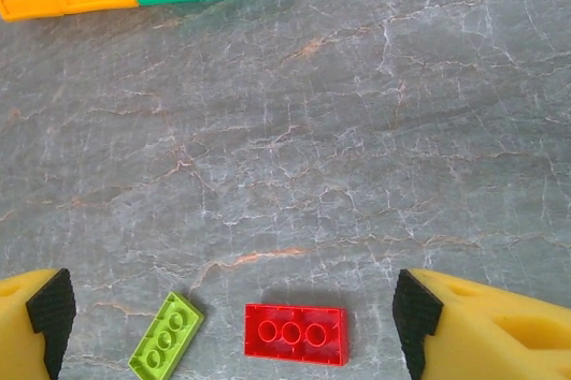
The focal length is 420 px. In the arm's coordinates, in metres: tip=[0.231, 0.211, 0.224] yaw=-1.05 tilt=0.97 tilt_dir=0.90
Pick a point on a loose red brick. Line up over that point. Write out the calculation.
Loose red brick: pixel (295, 334)
Going straight down, the gripper lands at: (390, 307)
Error right in the picture ≈ -0.058 m
Error up in the picture ≈ -0.015 m
Picture right, in the arm's axes = (cos(yaw), sin(yaw)) = (cos(-1.05), sin(-1.05)) = (0.498, -0.867)
Picture up, in the arm's axes = (-sin(yaw), cos(yaw)) = (0.867, 0.498)
Move = error right * picture right + error up * picture up = -0.058 * (0.498, -0.867) + (-0.015) * (0.867, 0.498) = (-0.042, 0.043) m
Target = tip + move = (0.231, 0.211) + (-0.042, 0.043) = (0.189, 0.254) m
Distance to move = sqrt((-0.042)^2 + 0.043^2) = 0.060 m
Lined up before the move (within 0.02 m)? 0.060 >= 0.02, so no
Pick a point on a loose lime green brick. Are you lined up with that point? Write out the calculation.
Loose lime green brick: pixel (166, 340)
Going straight down, the gripper lands at: (390, 307)
Error right in the picture ≈ -0.164 m
Error up in the picture ≈ -0.021 m
Picture right, in the arm's axes = (cos(yaw), sin(yaw)) = (cos(-1.05), sin(-1.05)) = (0.498, -0.867)
Picture up, in the arm's axes = (-sin(yaw), cos(yaw)) = (0.867, 0.498)
Move = error right * picture right + error up * picture up = -0.164 * (0.498, -0.867) + (-0.021) * (0.867, 0.498) = (-0.100, 0.132) m
Target = tip + move = (0.231, 0.211) + (-0.100, 0.132) = (0.131, 0.343) m
Distance to move = sqrt((-0.100)^2 + 0.132^2) = 0.166 m
Lined up (within 0.02 m)? 0.166 >= 0.02, so no
